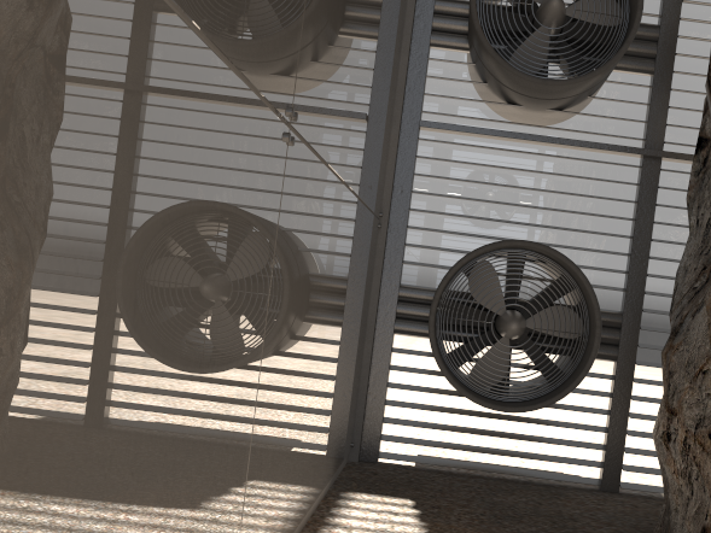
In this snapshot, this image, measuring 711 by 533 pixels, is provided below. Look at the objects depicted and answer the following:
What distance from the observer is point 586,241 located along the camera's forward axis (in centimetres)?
1120

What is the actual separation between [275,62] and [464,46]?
6.98m

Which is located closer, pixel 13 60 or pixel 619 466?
pixel 13 60

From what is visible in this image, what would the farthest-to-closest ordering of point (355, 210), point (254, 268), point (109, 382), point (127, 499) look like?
point (355, 210) → point (254, 268) → point (127, 499) → point (109, 382)

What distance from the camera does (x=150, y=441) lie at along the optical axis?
335cm

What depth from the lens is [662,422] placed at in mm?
8310

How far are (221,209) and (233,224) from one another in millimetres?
237

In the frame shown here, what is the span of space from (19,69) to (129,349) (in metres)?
1.08

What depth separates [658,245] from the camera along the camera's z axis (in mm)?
11131

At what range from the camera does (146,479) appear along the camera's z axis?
336cm

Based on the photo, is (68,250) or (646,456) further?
(646,456)

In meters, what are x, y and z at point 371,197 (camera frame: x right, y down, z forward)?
(0.15, -0.63, 9.77)

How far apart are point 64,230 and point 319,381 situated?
5174mm

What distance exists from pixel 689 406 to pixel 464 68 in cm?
488

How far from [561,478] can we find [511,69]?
4.25 m

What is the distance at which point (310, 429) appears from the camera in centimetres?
738

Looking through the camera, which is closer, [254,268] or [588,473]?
[254,268]

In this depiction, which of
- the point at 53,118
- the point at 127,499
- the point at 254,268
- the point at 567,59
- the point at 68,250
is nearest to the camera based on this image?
the point at 53,118

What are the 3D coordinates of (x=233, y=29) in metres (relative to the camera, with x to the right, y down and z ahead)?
(-0.41, -0.82, 3.79)

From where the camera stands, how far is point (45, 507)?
2521 mm

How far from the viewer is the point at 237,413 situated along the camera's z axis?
4.68 metres

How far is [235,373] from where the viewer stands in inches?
179

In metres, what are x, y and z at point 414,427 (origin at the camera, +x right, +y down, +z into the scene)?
(0.63, 1.71, 11.31)
